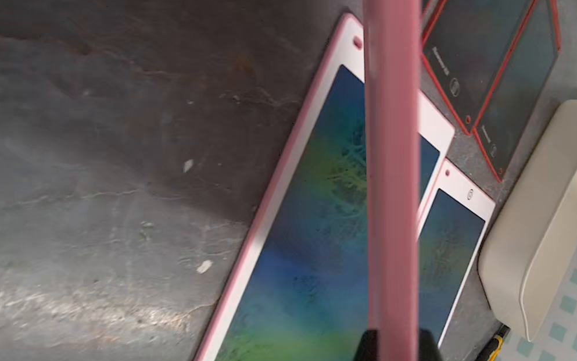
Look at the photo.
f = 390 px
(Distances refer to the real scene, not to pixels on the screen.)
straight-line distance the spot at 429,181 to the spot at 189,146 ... 231 mm
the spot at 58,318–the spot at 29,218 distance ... 45 mm
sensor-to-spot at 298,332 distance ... 295 mm
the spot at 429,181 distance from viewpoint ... 357 mm
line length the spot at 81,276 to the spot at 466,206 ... 370 mm
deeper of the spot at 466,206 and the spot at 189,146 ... the spot at 466,206
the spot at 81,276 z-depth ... 204 mm
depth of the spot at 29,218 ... 188 mm
